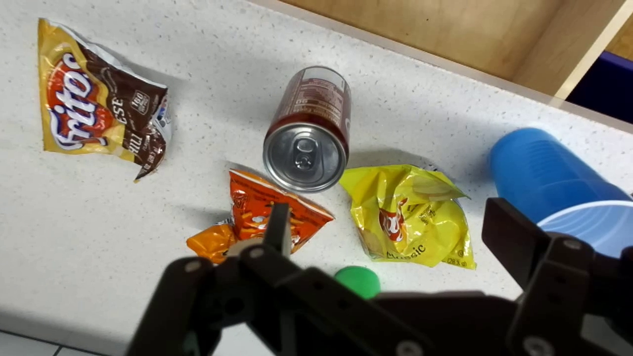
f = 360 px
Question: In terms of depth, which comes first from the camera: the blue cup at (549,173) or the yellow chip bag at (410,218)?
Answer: The blue cup sits closer.

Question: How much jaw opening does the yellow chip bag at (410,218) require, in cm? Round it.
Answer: That'd be about 11 centimetres.

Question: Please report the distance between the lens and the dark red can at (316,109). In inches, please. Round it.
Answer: Around 9 inches.

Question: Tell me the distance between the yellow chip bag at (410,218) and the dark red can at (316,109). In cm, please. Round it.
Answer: It's about 17 centimetres.

